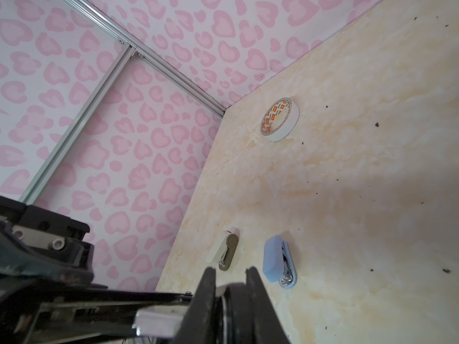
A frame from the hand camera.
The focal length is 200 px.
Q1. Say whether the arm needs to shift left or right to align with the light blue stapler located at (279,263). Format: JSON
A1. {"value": "right"}

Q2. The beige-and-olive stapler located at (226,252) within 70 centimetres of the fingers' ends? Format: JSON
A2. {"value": true}

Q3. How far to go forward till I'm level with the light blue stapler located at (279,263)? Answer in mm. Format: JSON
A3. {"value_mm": 115}

